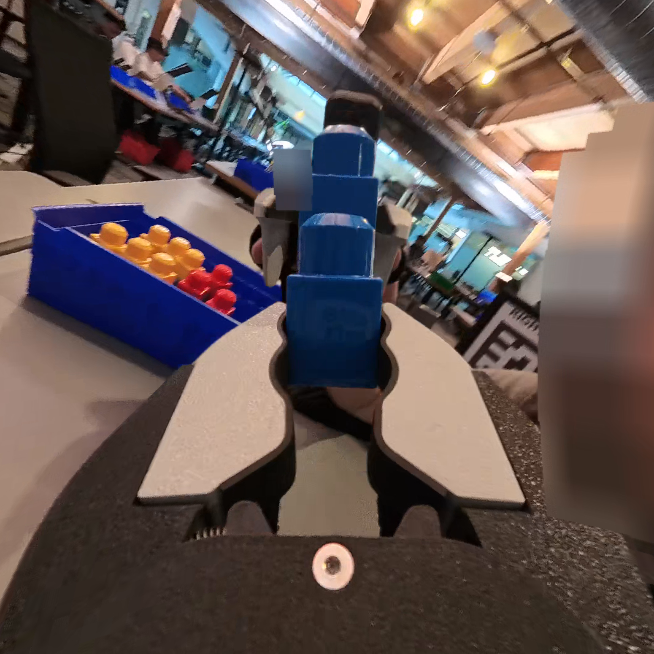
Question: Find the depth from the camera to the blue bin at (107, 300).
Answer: 391 mm

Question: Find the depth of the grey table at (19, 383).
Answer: 303 mm

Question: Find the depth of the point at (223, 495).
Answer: 63 mm

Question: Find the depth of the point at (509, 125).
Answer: 4581 mm

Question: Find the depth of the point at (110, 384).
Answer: 355 mm

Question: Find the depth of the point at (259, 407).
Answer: 81 mm

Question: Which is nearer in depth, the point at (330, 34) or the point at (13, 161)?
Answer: the point at (13, 161)

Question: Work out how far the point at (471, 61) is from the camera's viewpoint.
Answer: 4527 mm

